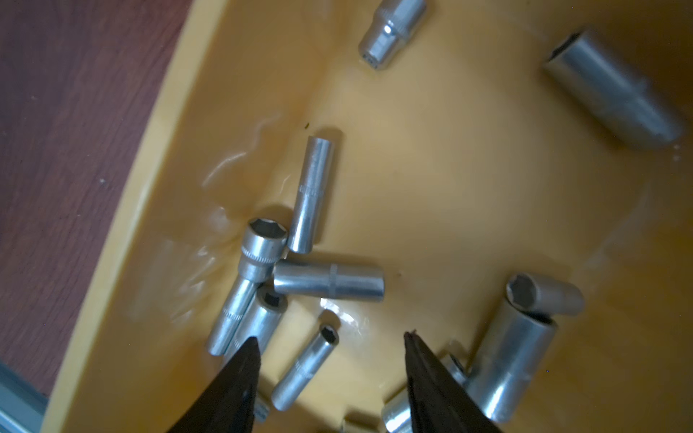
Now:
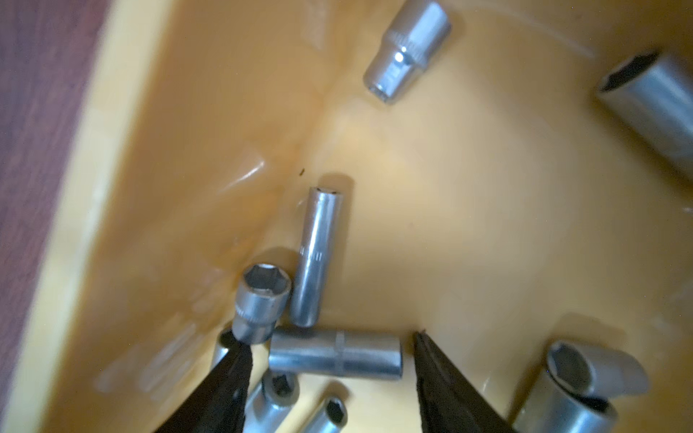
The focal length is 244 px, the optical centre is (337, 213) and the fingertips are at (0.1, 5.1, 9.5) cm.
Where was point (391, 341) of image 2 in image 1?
[377, 271]
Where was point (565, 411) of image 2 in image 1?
[518, 328]
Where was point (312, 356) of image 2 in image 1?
[309, 280]
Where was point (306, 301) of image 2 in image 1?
[304, 231]
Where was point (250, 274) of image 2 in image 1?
[255, 224]
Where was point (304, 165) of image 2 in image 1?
[308, 119]
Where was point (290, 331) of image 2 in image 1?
[291, 261]
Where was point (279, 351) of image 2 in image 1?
[282, 276]
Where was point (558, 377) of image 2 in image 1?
[514, 302]
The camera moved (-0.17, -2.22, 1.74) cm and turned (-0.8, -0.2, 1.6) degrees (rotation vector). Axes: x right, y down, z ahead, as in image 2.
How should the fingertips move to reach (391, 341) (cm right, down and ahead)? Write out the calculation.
Match in image 1: (377, 271)
Lens distortion: small
With the camera's turn undone = (377, 271) rotated by (0.8, 0.2, -1.6) degrees = (379, 266)
Disparity in y = 266 - 341 = -75 px
Pixels from centre = 266 - 213 = 53 px
Depth = (focal length · move down - pixels from centre · move ahead) / disparity = (244 · (-2.22) - 53 · 1.74) / (-75) = (-541.68 - 92.22) / (-75) = -633.9 / (-75) = 8.5 cm
Right of the camera ≈ 1.9 cm
Down from the camera ≈ 4.2 cm
From the fingertips = (right, down, depth) - fingertips = (1.9, 4.2, 8.5) - (0.1, 5.1, 9.5) = (1.8, -0.9, -1.0) cm
Between the fingers? maybe
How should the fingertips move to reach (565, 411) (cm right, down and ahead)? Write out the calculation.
Match in image 1: (518, 328)
Lens distortion: small
With the camera's turn undone = (518, 328) rotated by (0.8, 0.2, -1.6) degrees = (521, 319)
Disparity in y = 319 - 411 = -92 px
Pixels from centre = 319 - 213 = 106 px
Depth = (focal length · move down - pixels from centre · move ahead) / disparity = (244 · (-2.22) - 106 · 1.74) / (-92) = (-541.68 - 184.44) / (-92) = -726.12 / (-92) = 7.9 cm
Right of the camera ≈ 7.4 cm
Down from the camera ≈ 6.0 cm
From the fingertips = (right, down, depth) - fingertips = (7.4, 6.0, 7.9) - (0.1, 5.1, 9.5) = (7.3, 0.9, -1.6) cm
Between the fingers? no
